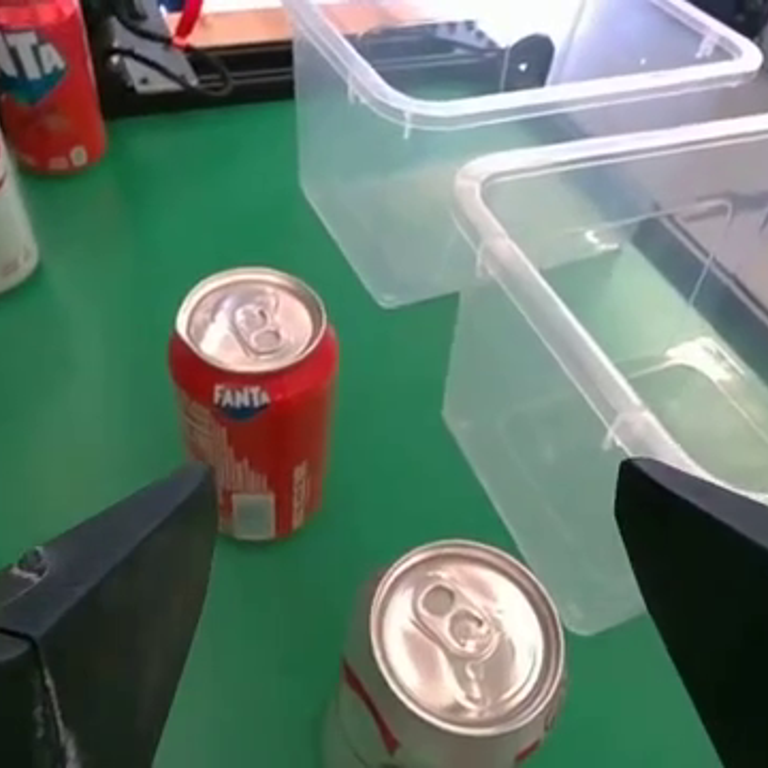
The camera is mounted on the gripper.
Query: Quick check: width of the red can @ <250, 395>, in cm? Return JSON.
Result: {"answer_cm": 5.9}
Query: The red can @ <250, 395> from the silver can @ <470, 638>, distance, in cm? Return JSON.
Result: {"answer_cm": 11.1}
